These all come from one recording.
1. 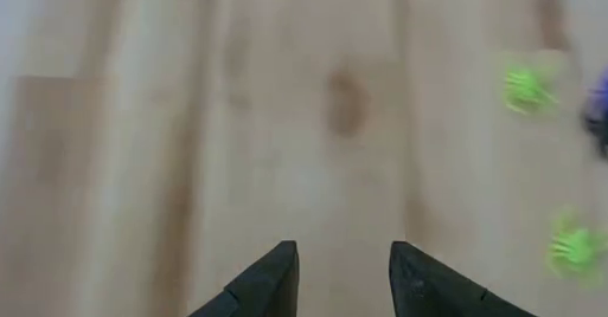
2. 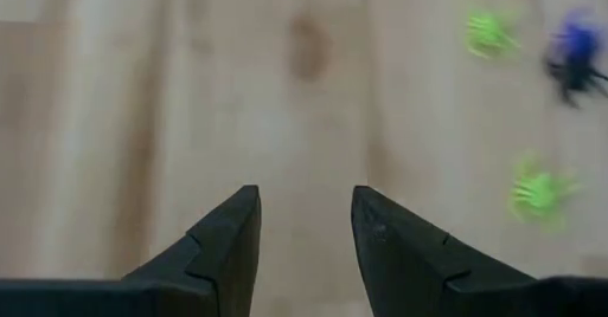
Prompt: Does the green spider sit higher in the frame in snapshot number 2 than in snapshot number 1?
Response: yes

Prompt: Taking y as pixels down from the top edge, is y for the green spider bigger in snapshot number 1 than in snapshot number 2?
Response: yes

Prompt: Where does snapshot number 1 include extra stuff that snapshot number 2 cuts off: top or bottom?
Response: top

